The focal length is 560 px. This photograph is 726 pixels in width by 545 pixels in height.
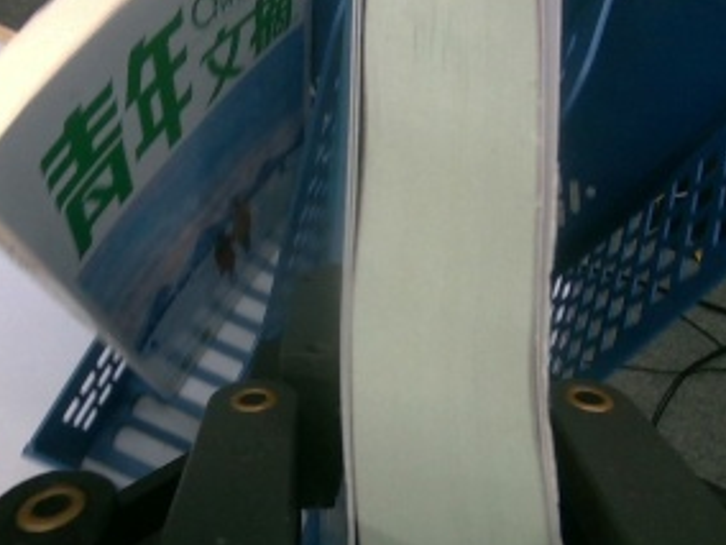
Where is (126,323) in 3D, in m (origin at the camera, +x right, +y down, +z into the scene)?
(-0.116, 0.025, 0.267)

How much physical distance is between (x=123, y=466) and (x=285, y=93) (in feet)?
0.85

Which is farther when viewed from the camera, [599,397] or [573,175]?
[573,175]

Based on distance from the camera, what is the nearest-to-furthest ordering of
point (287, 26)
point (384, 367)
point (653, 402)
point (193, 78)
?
point (384, 367)
point (193, 78)
point (287, 26)
point (653, 402)

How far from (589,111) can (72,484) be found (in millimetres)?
289

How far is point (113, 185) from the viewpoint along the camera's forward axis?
211 millimetres

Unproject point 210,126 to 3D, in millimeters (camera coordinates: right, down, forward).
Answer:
(-72, -69, 259)

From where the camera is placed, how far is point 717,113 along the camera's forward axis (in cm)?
25.9

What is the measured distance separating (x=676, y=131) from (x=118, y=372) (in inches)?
13.66

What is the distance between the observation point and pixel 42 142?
166 mm

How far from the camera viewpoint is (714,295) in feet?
4.04

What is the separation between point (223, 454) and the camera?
0.06m

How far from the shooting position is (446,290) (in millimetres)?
64

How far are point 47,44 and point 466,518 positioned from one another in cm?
17.7

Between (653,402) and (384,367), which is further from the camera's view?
(653,402)

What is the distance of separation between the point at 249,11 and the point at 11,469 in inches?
12.67

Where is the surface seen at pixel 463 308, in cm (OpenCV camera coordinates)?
(1.1, 0.4, 6.4)

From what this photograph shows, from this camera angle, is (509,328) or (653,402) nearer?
(509,328)

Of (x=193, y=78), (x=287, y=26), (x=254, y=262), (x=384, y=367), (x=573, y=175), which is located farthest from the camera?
(x=254, y=262)

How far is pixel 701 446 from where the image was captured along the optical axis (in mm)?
1110

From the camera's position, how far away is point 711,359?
1178 millimetres

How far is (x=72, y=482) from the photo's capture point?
2.47 inches

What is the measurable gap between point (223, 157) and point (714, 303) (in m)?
1.26
